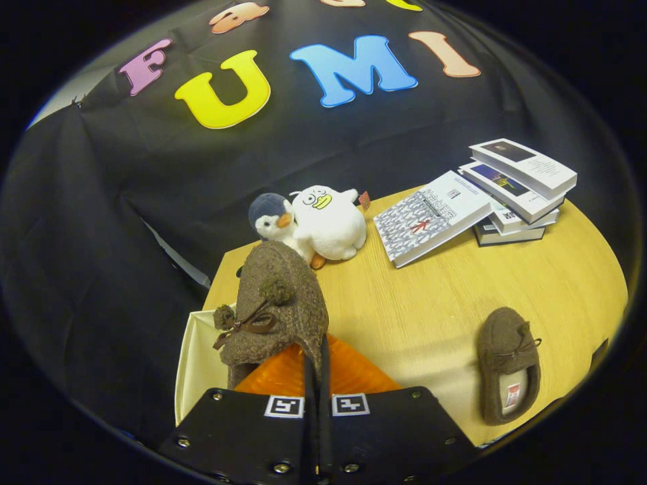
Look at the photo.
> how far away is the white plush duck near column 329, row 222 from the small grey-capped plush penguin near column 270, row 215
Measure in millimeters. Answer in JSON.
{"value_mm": 125}
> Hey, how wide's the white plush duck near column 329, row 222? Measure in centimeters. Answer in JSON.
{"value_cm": 15.1}
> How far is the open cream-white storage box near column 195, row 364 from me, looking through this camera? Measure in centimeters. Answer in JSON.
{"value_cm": 25.4}
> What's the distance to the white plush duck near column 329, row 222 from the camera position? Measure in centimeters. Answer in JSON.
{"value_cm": 46.3}
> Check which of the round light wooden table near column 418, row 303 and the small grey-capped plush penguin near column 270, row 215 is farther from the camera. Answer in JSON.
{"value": "small grey-capped plush penguin"}
